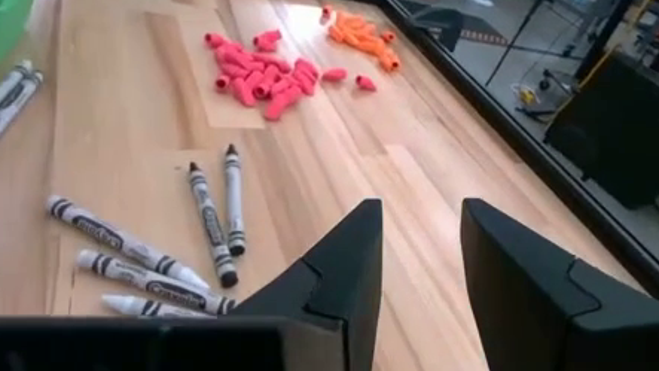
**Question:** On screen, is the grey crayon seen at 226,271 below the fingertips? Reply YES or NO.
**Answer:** YES.

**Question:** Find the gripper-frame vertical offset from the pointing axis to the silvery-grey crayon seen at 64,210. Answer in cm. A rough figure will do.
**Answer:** Shift 6 cm down.

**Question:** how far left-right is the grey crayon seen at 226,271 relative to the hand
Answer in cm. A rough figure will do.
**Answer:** My estimate is 9 cm to the left.

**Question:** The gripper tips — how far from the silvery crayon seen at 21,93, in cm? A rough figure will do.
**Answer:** I estimate 30 cm.

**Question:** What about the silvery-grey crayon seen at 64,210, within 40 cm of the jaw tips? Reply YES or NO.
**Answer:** YES

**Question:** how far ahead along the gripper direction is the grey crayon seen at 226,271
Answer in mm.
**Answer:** 105 mm or so.

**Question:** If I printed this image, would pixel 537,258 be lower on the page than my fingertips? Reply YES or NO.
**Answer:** YES.

